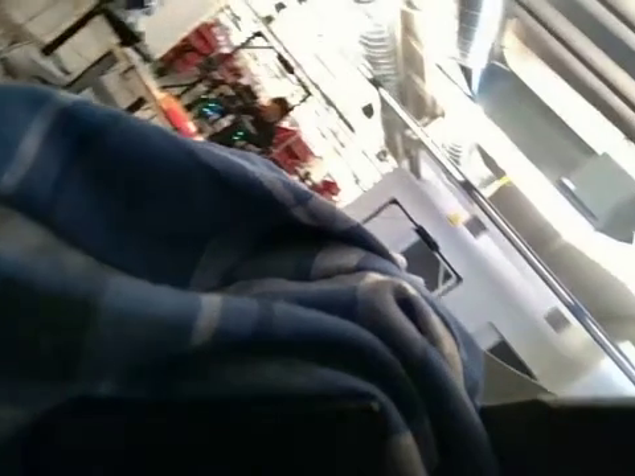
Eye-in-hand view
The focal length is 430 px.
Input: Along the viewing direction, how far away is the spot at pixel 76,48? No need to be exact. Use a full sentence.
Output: Looking through the camera, the spot at pixel 76,48 is about 4.0 metres away.
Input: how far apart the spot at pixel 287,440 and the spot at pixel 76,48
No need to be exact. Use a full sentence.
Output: The distance of the spot at pixel 287,440 from the spot at pixel 76,48 is about 4.9 metres.
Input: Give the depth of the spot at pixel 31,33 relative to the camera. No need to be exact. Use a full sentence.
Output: The distance between the lens and the spot at pixel 31,33 is 4.0 metres.
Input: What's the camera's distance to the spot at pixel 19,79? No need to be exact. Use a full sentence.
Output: Seen from the camera, the spot at pixel 19,79 lies at a depth of 3.5 metres.
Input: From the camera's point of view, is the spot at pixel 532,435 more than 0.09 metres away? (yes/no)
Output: No
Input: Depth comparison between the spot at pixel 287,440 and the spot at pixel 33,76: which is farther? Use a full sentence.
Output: Comparing the spot at pixel 33,76 and the spot at pixel 287,440, the more distant object is the spot at pixel 33,76.
